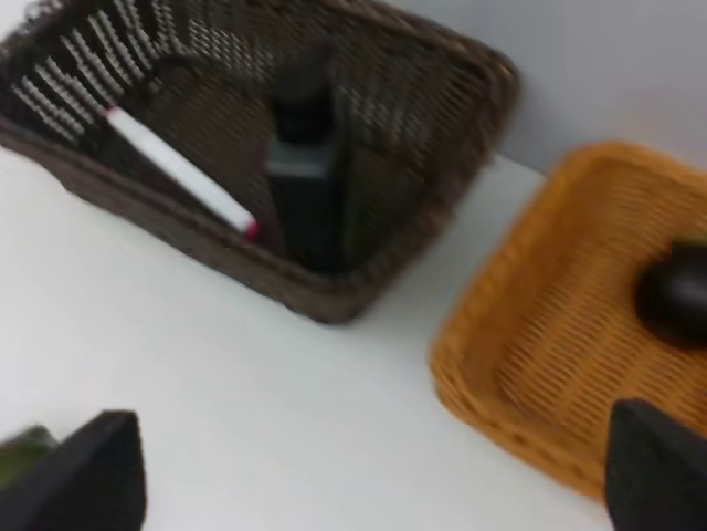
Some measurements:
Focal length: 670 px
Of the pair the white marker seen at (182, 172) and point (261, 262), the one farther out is the white marker seen at (182, 172).
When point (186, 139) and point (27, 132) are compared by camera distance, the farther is point (186, 139).
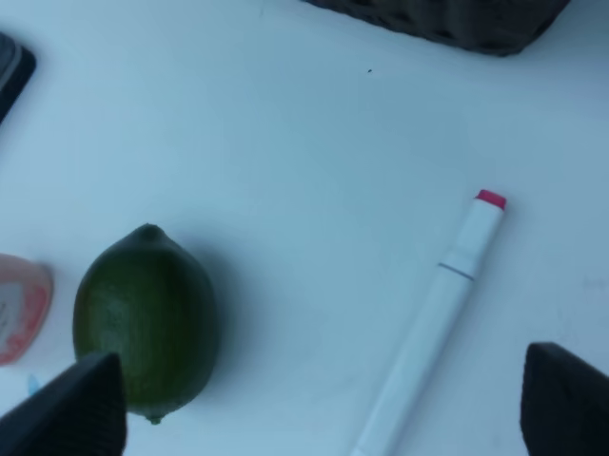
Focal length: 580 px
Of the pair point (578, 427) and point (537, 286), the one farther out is point (537, 286).
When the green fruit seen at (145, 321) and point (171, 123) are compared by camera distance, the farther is point (171, 123).
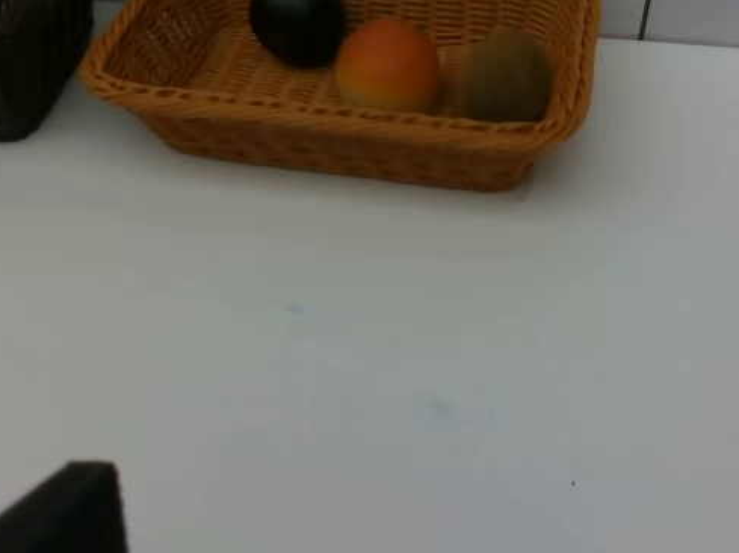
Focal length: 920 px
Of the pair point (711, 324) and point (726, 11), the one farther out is point (726, 11).
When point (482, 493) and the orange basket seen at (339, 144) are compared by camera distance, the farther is the orange basket seen at (339, 144).
